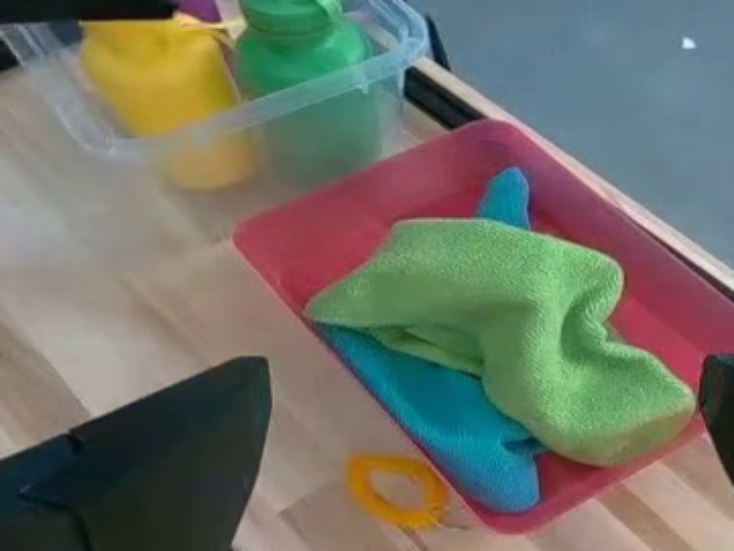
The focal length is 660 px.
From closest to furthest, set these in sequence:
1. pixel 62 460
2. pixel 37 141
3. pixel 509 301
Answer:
pixel 62 460 < pixel 509 301 < pixel 37 141

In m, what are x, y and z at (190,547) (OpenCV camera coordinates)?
(-0.021, 0.033, 0.082)

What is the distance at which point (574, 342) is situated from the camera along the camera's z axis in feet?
1.128

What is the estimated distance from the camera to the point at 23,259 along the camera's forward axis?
47.9 centimetres

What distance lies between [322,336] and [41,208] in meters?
0.242

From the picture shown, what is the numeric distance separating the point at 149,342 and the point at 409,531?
203 mm

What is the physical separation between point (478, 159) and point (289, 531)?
0.860 feet

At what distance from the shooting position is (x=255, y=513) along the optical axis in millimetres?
384

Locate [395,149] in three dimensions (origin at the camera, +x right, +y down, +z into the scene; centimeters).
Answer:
(2.0, -8.7, 47.0)

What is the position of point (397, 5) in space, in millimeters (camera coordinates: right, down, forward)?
(19, -162, 406)

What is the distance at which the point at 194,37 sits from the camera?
1.299ft

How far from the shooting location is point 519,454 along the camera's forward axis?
0.353 meters

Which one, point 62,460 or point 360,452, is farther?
point 360,452

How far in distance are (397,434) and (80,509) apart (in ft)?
1.128

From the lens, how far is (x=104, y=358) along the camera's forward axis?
0.442 m

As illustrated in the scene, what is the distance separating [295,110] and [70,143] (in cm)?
22.2

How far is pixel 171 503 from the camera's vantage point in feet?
0.255

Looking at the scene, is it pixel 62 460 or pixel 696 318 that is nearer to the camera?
pixel 62 460

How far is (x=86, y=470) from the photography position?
2.75 inches

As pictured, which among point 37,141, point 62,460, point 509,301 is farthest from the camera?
point 37,141

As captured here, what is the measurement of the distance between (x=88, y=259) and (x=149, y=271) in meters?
0.045

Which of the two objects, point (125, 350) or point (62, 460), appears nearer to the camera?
point (62, 460)

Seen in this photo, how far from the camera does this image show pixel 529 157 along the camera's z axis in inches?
17.16
